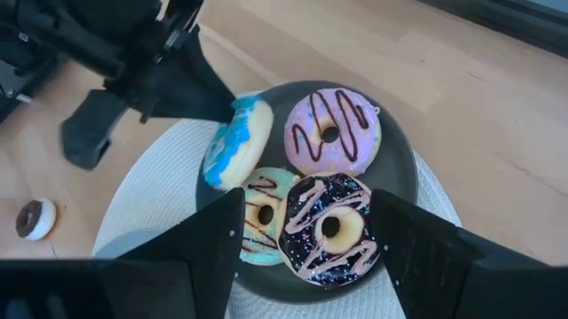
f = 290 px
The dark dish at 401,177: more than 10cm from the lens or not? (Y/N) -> Y
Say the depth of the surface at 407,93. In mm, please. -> ~268mm
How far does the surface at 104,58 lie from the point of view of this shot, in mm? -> ~198mm
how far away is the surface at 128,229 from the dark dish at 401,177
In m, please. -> ~0.287m
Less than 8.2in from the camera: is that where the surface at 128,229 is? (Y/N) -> N
